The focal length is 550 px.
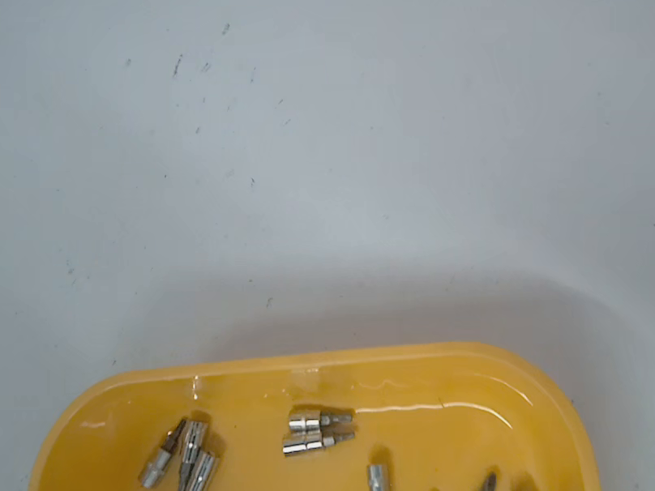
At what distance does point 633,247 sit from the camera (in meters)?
0.291

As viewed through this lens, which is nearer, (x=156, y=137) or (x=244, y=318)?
(x=244, y=318)

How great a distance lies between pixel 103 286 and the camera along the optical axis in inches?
13.52

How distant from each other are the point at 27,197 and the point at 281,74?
0.196 meters

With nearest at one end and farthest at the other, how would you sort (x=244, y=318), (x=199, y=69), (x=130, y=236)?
(x=244, y=318) → (x=130, y=236) → (x=199, y=69)

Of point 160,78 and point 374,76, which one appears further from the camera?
point 160,78

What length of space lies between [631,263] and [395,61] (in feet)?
0.597

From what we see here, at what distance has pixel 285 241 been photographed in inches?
12.95

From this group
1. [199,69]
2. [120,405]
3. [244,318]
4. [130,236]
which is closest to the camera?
[120,405]

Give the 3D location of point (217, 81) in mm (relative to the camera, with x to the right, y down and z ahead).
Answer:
(-76, -105, 383)

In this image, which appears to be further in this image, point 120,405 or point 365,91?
point 365,91

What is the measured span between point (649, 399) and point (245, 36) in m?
0.325

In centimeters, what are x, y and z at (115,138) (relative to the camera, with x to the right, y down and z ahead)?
(-14.9, -6.9, 38.4)

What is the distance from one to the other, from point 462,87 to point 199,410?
0.239 metres

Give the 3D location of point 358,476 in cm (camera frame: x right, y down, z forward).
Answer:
(1.6, 11.0, 27.2)

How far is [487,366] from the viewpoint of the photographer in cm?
22.3

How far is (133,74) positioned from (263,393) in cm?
25.2

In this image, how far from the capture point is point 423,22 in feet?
1.205

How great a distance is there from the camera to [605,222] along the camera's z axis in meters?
0.298

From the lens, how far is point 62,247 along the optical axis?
361 millimetres

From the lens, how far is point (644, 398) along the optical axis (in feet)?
0.868

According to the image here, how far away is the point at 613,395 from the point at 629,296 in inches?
1.94

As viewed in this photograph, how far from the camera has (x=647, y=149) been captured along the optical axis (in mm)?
309
